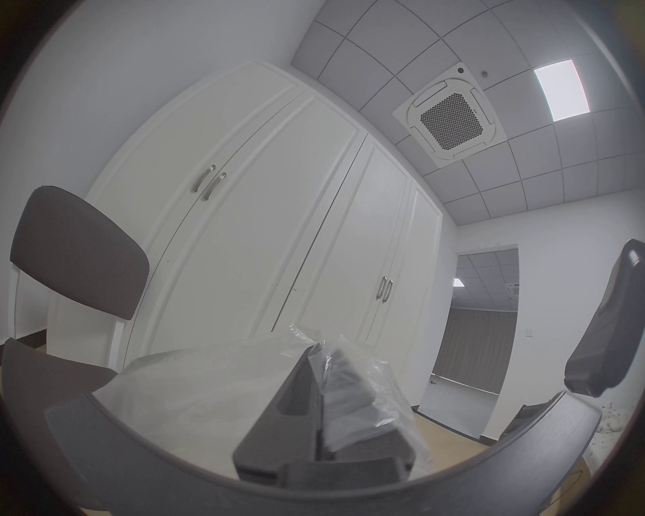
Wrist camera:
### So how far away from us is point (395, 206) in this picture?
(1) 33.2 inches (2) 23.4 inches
1

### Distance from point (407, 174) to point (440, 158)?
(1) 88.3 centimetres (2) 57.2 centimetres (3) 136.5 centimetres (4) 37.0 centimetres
3

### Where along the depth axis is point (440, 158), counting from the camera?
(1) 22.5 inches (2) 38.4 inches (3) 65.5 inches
3

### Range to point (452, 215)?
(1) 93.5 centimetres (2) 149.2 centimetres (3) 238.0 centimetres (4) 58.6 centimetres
3

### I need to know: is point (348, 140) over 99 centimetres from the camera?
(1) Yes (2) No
2

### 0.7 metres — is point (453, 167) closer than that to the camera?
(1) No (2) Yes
1

